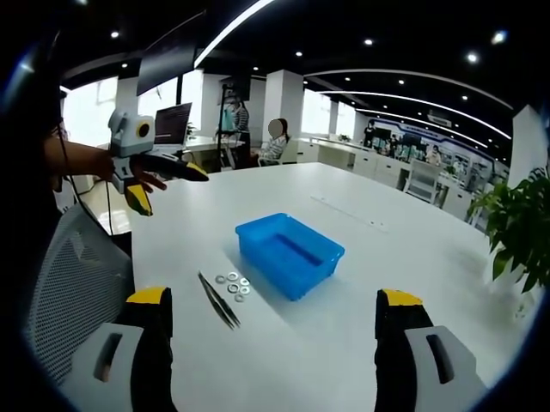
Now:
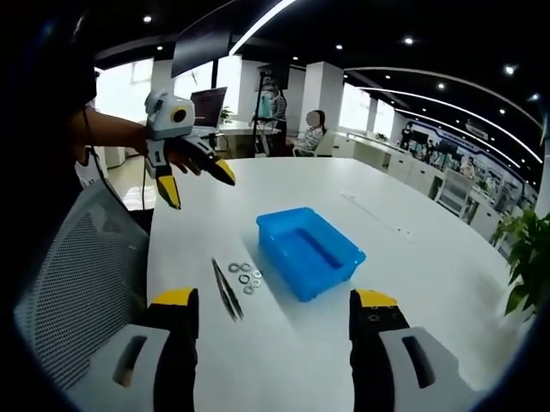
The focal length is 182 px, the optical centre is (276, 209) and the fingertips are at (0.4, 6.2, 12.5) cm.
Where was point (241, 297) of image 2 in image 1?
[233, 306]
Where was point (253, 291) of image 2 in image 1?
[244, 298]
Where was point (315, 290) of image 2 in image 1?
[303, 288]
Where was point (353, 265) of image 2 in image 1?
[334, 260]
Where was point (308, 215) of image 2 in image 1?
[284, 220]
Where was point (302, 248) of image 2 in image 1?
[283, 251]
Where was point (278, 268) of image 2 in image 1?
[264, 273]
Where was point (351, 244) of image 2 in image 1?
[329, 241]
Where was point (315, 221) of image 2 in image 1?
[291, 224]
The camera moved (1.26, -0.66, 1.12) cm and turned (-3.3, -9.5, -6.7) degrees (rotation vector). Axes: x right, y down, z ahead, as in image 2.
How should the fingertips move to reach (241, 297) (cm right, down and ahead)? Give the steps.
Same point in image 1: (233, 306)
Lens distortion: too large to triangulate
Depth: about 23.5 cm
Right of the camera: about -5.0 cm
Down from the camera: about 12.6 cm
Offset = (right, down, depth) - fingertips = (-5.0, 12.6, 23.5) - (0.4, 6.2, 12.5) = (-5.4, 6.4, 11.0) cm
Would the fingertips close on that exact spot? no
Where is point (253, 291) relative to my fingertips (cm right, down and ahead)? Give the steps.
Same point in image 1: (244, 298)
Lens distortion: too large to triangulate
Depth: about 24.7 cm
Right of the camera: about -3.3 cm
Down from the camera: about 12.0 cm
Offset = (right, down, depth) - fingertips = (-3.3, 12.0, 24.7) - (0.4, 6.2, 12.5) = (-3.7, 5.8, 12.2) cm
Would the fingertips close on that exact spot? no
